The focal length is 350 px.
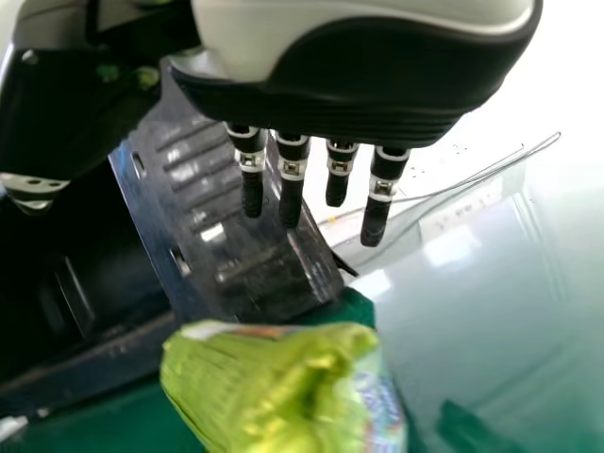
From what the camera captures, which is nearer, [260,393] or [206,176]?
[260,393]

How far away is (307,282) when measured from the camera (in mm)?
264

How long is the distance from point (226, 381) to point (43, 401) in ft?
1.182

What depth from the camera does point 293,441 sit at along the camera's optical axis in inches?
2.54

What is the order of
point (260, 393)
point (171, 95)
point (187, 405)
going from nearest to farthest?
point (260, 393) < point (187, 405) < point (171, 95)

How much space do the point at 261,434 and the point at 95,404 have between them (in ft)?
1.064

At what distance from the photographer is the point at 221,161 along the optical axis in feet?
0.863

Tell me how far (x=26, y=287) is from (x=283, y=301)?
471 millimetres

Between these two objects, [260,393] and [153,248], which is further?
[153,248]

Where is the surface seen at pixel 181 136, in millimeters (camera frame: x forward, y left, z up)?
(257, 104, 54)

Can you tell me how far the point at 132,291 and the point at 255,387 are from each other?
57.6cm

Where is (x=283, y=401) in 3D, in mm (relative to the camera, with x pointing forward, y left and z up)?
(64, 6, -41)

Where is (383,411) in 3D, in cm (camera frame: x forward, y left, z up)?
(8.2, -1.9, -5.6)

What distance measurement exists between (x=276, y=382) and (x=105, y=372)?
1.004 ft

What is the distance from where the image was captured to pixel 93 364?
10.58 inches

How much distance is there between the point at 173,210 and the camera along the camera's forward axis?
0.259m

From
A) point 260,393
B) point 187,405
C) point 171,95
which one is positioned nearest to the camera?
point 260,393

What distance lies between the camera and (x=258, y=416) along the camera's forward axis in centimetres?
6.3

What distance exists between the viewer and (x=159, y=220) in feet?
0.888

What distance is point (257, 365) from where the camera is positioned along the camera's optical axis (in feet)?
0.256

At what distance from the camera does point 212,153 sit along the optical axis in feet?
0.859

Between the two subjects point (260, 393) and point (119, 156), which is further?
point (119, 156)

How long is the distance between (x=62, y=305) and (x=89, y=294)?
55 mm
